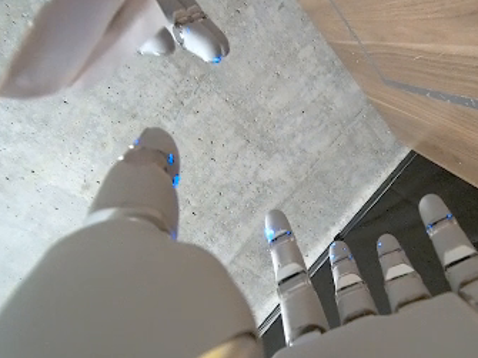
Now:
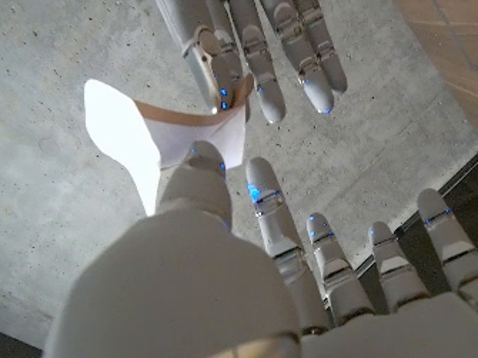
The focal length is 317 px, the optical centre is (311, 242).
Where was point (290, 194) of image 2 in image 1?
[228, 208]
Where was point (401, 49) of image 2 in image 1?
[325, 66]
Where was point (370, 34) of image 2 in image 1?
[295, 53]
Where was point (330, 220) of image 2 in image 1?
hidden
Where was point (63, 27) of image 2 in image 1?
out of view
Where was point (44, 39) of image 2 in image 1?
out of view
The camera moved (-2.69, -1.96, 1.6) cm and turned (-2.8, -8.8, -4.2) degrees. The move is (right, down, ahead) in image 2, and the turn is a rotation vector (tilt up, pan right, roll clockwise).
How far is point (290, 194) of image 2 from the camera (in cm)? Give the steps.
In image 1: (228, 208)
Lens distortion: small
Corrected for the turn = (228, 208) rotated by (2.8, 8.8, 4.2) degrees = (281, 189)
Shift in x = 281 − 290 = -9 px, too small to triangulate
Depth by eye ≈ 94.7 cm
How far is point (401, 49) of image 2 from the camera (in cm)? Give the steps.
In image 1: (325, 66)
Lens distortion: small, but non-square pixels can throw off triangulation
Depth by eye ≈ 77.6 cm
